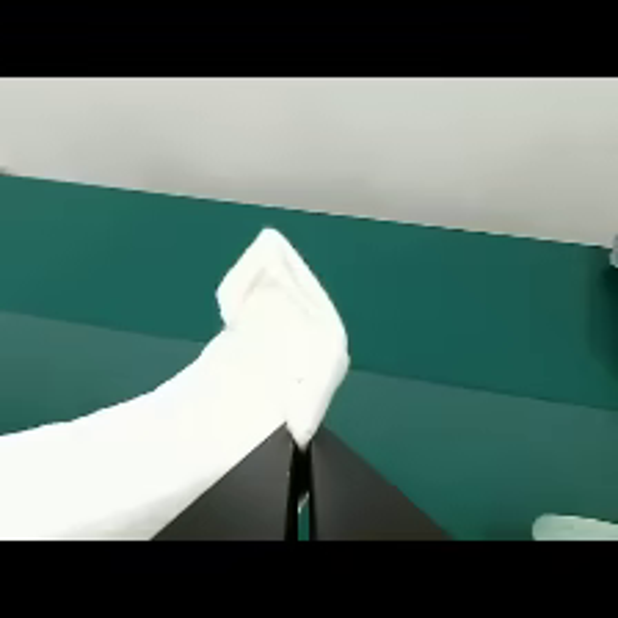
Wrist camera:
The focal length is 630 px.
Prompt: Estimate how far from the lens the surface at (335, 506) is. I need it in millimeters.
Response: 120 millimeters.

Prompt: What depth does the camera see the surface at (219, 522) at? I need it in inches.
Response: 4.3 inches.

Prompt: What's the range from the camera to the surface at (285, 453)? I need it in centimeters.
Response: 14.3 centimeters.

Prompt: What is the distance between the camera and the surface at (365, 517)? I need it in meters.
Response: 0.114 meters.

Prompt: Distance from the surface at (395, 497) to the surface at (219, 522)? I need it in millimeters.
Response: 35 millimeters.

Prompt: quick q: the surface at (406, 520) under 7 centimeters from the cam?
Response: Nope.

